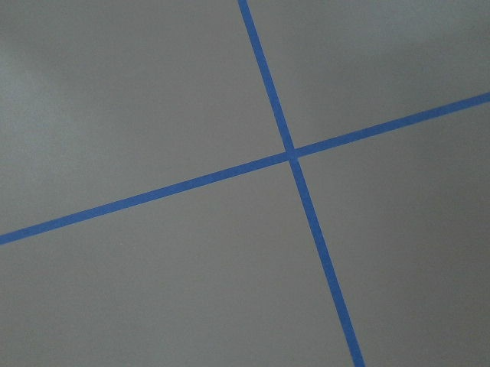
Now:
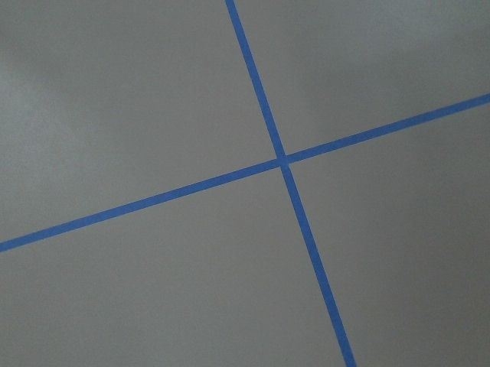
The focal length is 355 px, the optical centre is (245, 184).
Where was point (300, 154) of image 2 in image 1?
[309, 147]
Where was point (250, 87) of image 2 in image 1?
[259, 78]
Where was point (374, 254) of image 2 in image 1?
[385, 251]
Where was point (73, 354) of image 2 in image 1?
[72, 351]
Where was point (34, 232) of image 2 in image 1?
[33, 225]
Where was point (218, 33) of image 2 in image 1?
[226, 21]
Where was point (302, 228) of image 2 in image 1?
[310, 224]
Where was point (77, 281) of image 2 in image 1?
[78, 276]
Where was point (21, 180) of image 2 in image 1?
[20, 171]
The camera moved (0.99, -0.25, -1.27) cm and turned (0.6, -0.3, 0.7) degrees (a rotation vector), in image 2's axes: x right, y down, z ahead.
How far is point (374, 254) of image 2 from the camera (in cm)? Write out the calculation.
Same point in image 1: (385, 251)
Lens distortion: small
With the camera's turn undone = (385, 251) rotated by (-0.6, 0.3, -0.7) degrees = (388, 253)
Parallax in x = 388 - 374 = 14 px
Pixels from centre = 388 - 245 = 143 px
Depth = (focal length * move right - pixels from centre * move ahead) / parallax = (355 * 0.99 - 143 * (-1.27)) / 14 = (351.45 - (-181.61)) / 14 = 533.06 / 14 = 38.1 cm
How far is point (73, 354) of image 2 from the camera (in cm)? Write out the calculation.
Same point in image 1: (72, 351)
Lens distortion: small
With the camera's turn undone = (72, 351) rotated by (-0.6, 0.3, -0.7) degrees = (76, 357)
Parallax in x = 76 - 73 = 3 px, too small to triangulate
Depth by eye ~ 36.7 cm
